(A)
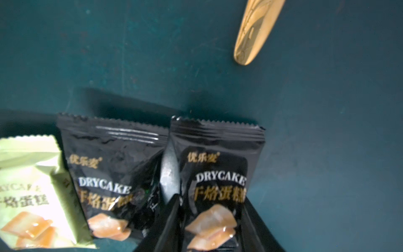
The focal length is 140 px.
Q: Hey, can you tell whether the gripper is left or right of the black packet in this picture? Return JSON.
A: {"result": "right"}
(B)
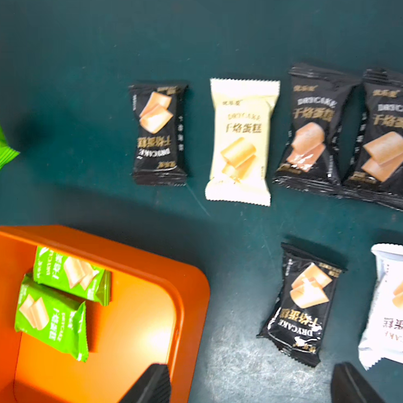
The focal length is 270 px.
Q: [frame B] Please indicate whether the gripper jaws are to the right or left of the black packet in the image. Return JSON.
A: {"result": "left"}
